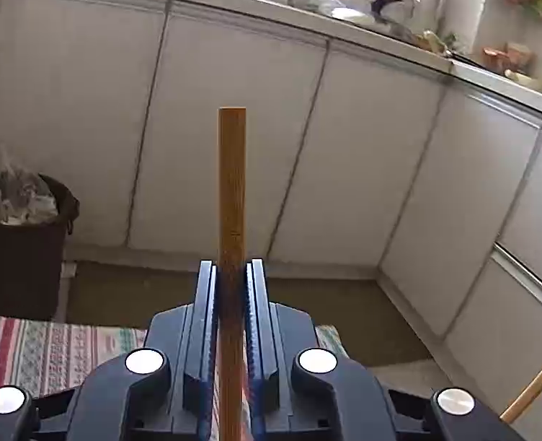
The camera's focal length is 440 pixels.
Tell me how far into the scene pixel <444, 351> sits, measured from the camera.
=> About 1143 millimeters.
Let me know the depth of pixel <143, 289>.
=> About 1136 millimeters.
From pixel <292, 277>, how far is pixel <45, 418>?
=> About 1305 millimeters.
